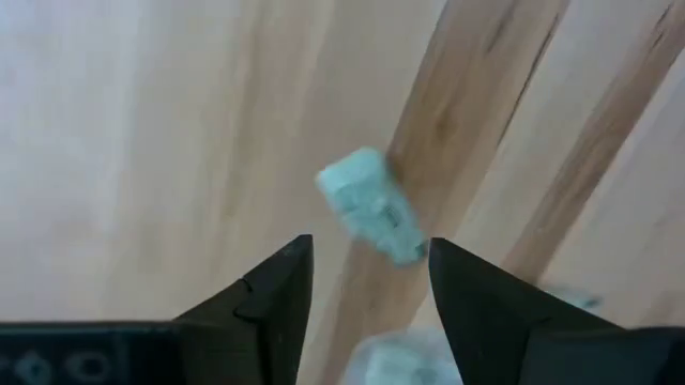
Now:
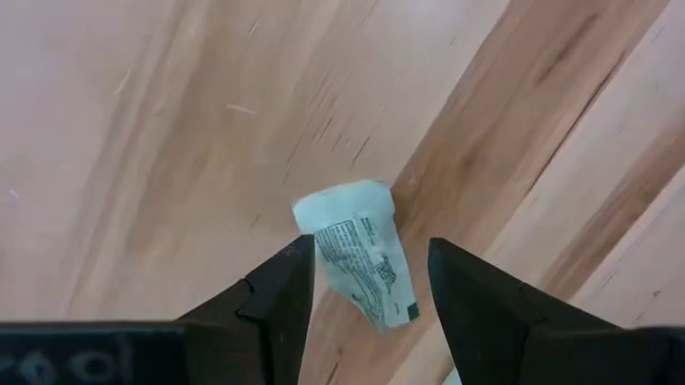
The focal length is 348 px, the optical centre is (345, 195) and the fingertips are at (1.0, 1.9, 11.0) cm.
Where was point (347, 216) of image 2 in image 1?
[355, 178]
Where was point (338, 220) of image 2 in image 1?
[349, 181]
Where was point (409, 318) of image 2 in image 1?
[417, 256]
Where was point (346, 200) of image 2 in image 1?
[352, 168]
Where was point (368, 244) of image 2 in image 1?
[371, 195]
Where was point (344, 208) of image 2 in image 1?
[352, 173]
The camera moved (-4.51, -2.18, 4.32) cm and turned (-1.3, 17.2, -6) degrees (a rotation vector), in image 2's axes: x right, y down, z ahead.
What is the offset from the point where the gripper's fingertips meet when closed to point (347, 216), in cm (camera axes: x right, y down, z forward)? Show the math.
Match in image 1: (355, 178)
Lens distortion: small
Corrected for the turn = (355, 178) rotated by (1.3, -17.2, 6) degrees = (251, 165)
Disparity in x = 251 - 347 = -96 px
Pixels from centre = 251 - 345 = -94 px
Depth = (focal length · move right - pixels from centre · move ahead) / disparity = (348 · (-4.51) - (-94) · 4.32) / (-96) = (-1569.48 - (-406.08)) / (-96) = -1163.4 / (-96) = 12.1 cm
Right of the camera = (x - centre x) · depth / focal length = (347 - 345) · 12.1 / 348 = 0.1 cm
Down from the camera = (y - centre y) · depth / focal length = (216 - 195) · 12.1 / 348 = 0.7 cm
From the fingertips = (right, down, depth) - fingertips = (0.1, 0.7, 12.1) - (1.0, 1.9, 11.0) = (-0.9, -1.2, 1.1) cm
Would closing now pinch that exact spot? maybe
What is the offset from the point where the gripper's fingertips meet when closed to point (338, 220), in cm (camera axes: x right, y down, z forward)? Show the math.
Match in image 1: (349, 181)
Lens distortion: small
Corrected for the turn = (349, 181) rotated by (1.3, -17.2, 6) degrees = (244, 167)
Disparity in x = 244 - 338 = -94 px
Pixels from centre = 244 - 345 = -101 px
Depth = (focal length · move right - pixels from centre · move ahead) / disparity = (348 · (-4.51) - (-101) · 4.32) / (-94) = (-1569.48 - (-436.32)) / (-94) = -1133.16 / (-94) = 12.1 cm
Right of the camera = (x - centre x) · depth / focal length = (338 - 345) · 12.1 / 348 = -0.2 cm
Down from the camera = (y - centre y) · depth / focal length = (220 - 195) · 12.1 / 348 = 0.9 cm
From the fingertips = (right, down, depth) - fingertips = (-0.2, 0.9, 12.1) - (1.0, 1.9, 11.0) = (-1.2, -1.0, 1.1) cm
Would closing now pinch that exact spot? maybe
